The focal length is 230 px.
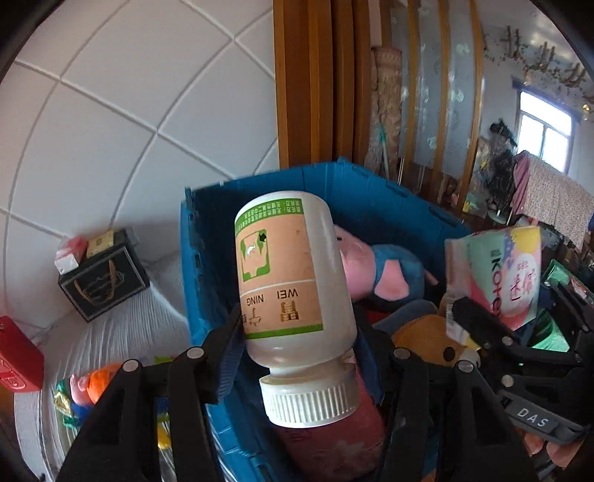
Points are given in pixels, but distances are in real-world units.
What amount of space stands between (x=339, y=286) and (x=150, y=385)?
3.70 inches

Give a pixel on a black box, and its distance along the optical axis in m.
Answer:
(104, 282), 0.477 m

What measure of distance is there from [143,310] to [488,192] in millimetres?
2594

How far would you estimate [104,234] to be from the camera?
1.633 ft

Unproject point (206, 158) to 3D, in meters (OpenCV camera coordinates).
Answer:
(-0.301, -0.309, 0.685)

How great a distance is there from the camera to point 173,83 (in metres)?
0.475

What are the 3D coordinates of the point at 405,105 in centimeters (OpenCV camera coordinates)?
(65.1, -86.4, 105.8)

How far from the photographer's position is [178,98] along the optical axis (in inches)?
20.29

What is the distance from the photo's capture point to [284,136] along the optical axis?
729 millimetres

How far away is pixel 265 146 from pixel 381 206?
1.762ft

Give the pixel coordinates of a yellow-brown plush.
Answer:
[427, 341]

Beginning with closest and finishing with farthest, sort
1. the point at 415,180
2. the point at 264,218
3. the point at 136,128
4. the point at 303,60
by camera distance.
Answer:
the point at 264,218 < the point at 136,128 < the point at 303,60 < the point at 415,180

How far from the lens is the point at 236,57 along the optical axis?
0.544 m

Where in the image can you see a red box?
(19, 360)

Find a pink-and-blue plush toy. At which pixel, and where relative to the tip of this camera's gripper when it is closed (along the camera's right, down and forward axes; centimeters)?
(382, 271), offset (11.0, -0.7, 14.6)

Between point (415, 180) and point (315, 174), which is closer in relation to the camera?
point (315, 174)

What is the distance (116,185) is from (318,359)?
73.5 cm

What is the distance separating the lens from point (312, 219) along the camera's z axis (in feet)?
0.378

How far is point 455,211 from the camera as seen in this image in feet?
3.872

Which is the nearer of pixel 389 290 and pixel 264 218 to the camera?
pixel 264 218

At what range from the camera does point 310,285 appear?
100 millimetres

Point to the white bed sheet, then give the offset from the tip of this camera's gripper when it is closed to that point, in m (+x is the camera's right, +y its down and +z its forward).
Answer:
(149, 326), offset (-0.382, 0.165, 0.349)

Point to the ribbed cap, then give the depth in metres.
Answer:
[310, 402], 0.082 metres
